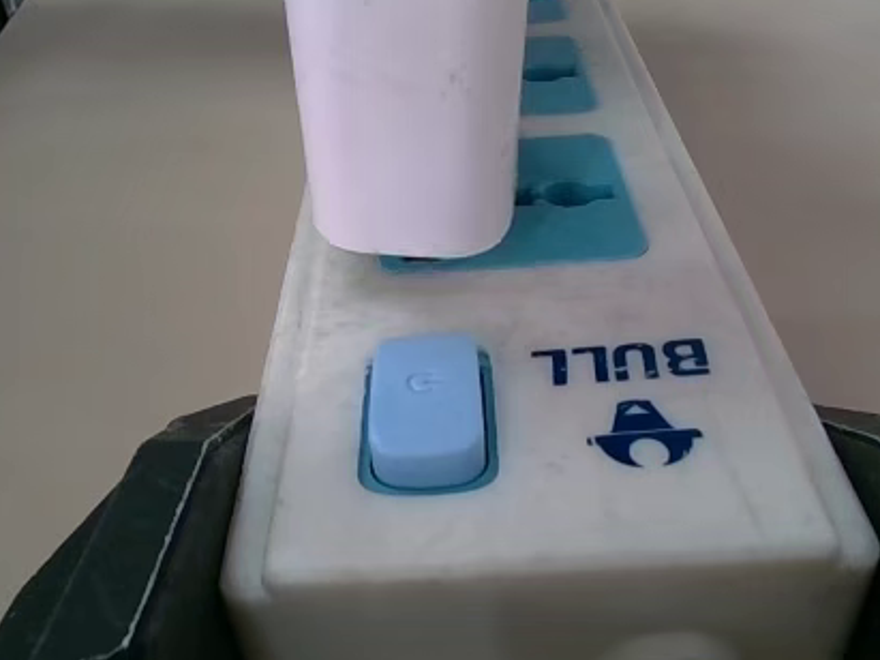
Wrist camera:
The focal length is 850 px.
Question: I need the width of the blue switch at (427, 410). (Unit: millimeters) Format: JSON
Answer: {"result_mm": 11}

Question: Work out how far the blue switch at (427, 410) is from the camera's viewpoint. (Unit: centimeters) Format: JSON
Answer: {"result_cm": 7.6}

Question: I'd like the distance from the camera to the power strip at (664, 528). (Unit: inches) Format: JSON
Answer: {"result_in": 2.7}

